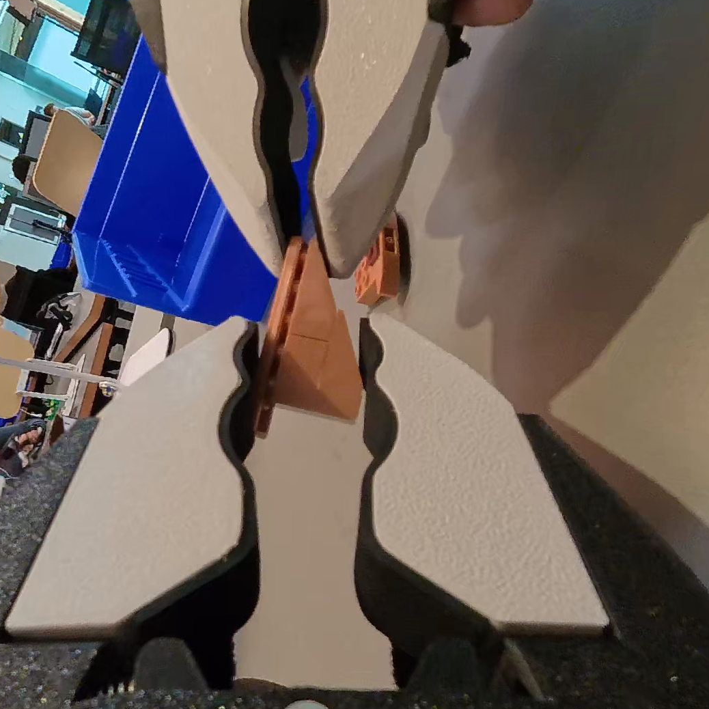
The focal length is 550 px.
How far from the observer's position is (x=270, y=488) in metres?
0.27

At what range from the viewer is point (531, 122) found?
0.20m

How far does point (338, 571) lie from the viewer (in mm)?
205

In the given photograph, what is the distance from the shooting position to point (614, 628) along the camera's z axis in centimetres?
6.5

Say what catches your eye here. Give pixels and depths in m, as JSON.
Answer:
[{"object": "thin plate", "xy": [313, 359], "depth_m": 0.122}, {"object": "blue plastic bin", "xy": [153, 203], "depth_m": 0.526}]

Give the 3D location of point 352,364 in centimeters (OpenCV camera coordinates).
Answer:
(-0.2, 0.2, 12.2)

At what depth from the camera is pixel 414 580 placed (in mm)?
68

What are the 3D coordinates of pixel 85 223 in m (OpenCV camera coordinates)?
(-0.262, -0.125, 0.508)

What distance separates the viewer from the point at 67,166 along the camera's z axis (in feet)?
6.11

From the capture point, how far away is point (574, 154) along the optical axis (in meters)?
0.17

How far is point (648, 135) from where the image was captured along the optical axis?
0.515 ft
